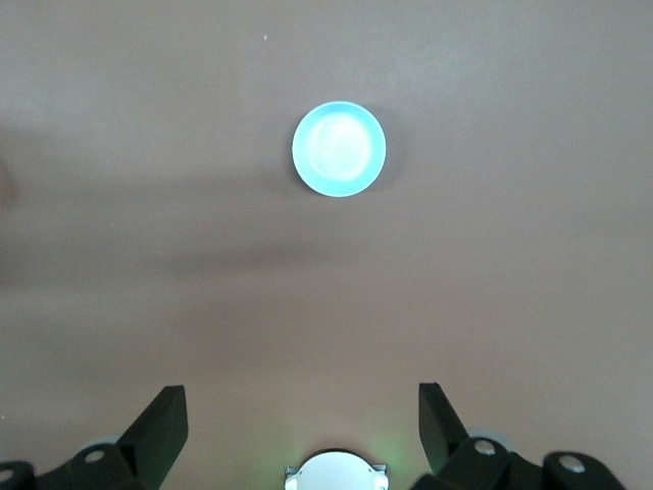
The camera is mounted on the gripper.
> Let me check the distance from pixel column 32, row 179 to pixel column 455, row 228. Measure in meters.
It's about 0.63 m.
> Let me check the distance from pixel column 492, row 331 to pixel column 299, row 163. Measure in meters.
It's about 0.40 m.
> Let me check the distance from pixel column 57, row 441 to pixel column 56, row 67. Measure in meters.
It's about 0.65 m.
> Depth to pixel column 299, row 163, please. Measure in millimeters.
Looks like 539 mm.
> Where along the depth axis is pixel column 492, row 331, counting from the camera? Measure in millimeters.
627 mm.
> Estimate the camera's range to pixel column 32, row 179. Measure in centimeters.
That's 57 cm.
